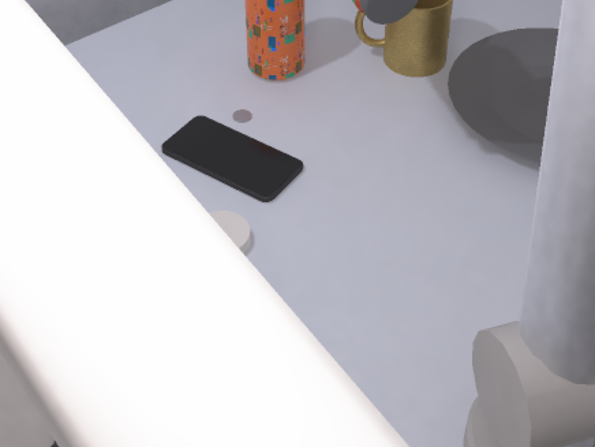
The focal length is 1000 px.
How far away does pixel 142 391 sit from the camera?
246 millimetres

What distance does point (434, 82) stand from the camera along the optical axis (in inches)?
46.37

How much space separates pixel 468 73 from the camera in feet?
3.82

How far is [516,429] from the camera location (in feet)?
2.37

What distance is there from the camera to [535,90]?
1.16 m

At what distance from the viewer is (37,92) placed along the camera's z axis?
0.994 ft

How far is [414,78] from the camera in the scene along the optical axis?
46.59 inches

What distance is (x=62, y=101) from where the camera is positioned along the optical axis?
303 millimetres

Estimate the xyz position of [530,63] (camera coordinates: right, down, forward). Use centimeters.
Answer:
(28.3, -19.4, 119.5)

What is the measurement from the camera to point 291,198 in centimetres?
104.1
